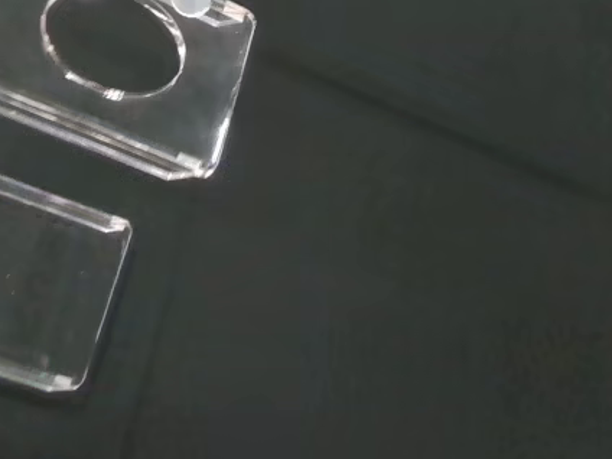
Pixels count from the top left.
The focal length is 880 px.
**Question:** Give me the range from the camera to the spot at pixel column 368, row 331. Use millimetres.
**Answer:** 500

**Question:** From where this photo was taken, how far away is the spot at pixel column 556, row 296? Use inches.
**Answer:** 22.8

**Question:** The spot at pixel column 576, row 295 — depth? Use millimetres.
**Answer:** 587

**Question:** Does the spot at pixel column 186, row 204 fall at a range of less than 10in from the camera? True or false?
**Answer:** False

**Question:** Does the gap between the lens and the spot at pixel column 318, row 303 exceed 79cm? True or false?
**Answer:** False

